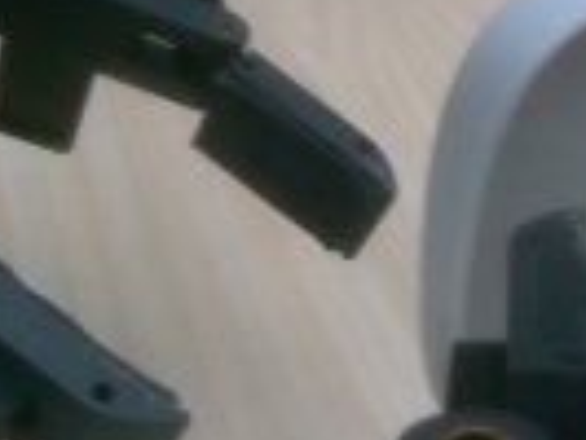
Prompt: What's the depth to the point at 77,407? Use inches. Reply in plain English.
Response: Close to 5.2 in.

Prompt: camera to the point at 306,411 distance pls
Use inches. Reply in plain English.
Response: About 10.8 in.

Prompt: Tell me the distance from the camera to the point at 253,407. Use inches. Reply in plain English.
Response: Roughly 10.9 in from the viewpoint.

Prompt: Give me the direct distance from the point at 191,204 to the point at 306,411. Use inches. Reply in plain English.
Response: Roughly 3.8 in in a straight line.

